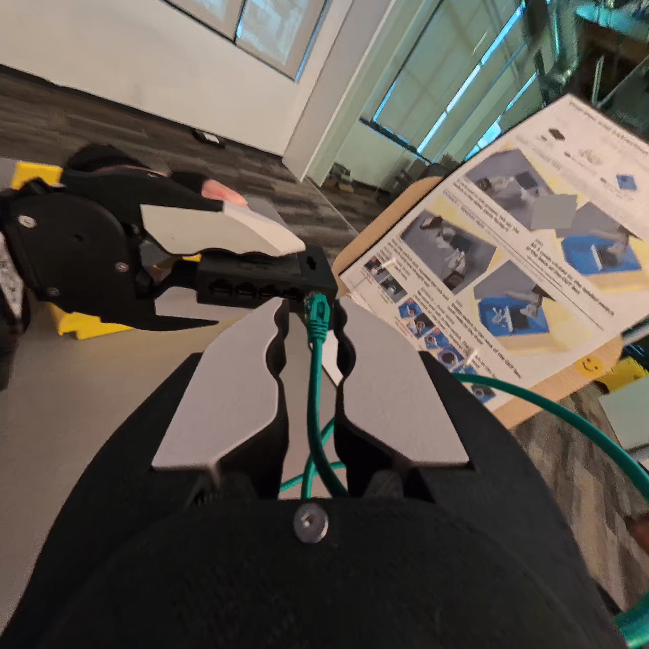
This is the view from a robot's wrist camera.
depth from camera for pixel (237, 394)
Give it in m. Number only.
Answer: 0.08
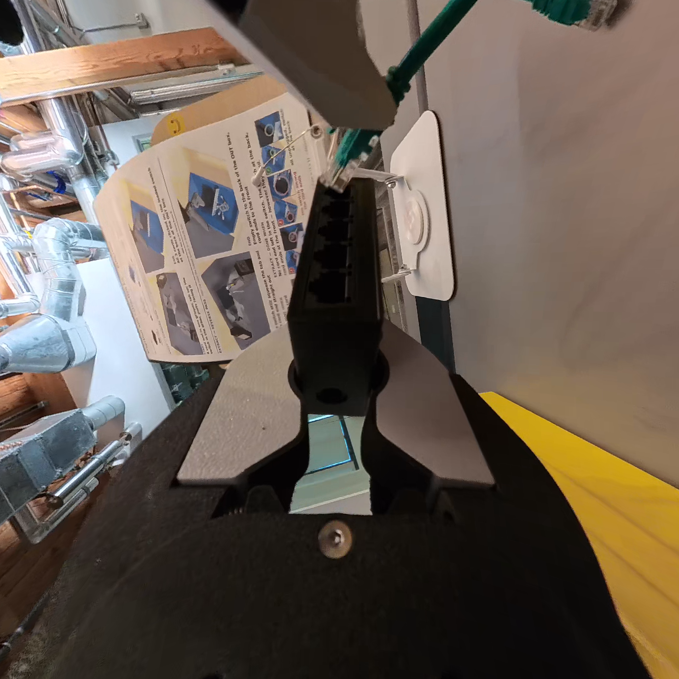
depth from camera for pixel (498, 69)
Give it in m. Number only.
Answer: 0.23
